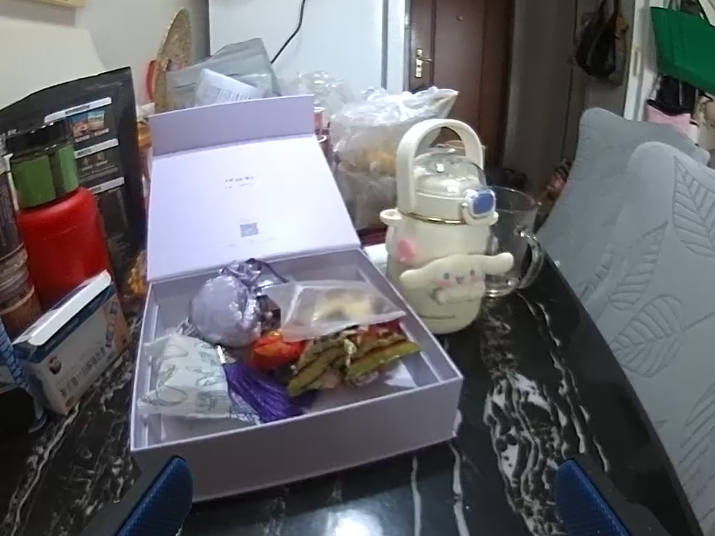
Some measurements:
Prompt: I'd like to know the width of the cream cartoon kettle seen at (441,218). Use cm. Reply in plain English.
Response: The width of the cream cartoon kettle seen at (441,218) is 9.8 cm.

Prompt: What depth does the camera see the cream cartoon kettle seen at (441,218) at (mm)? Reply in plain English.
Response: In camera coordinates, the cream cartoon kettle seen at (441,218) has a depth of 357 mm.

